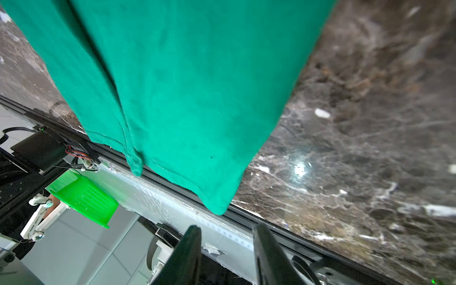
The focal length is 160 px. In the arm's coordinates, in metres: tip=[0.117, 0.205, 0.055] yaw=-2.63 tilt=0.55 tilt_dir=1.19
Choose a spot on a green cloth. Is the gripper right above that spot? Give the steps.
Green cloth: at (174, 76)
Going straight down, the gripper lands at: (255, 166)
Error right in the picture ≈ -0.052 m
Error up in the picture ≈ 0.063 m
Picture right, in the arm's axes = (cos(yaw), sin(yaw)) = (cos(-2.63), sin(-2.63)) = (-0.872, -0.490)
Picture up, in the arm's axes = (-sin(yaw), cos(yaw)) = (0.490, -0.872)
Move = error right · picture right + error up · picture up = -0.052 · (-0.872, -0.490) + 0.063 · (0.490, -0.872) = (0.076, -0.029) m
Goal = tip + move = (0.117, 0.205) + (0.076, -0.029) = (0.193, 0.176) m
Length of the move = √(0.076² + (-0.029)²) = 0.081 m
Lined up (within 0.02 m)? 0.081 ≥ 0.02, so no
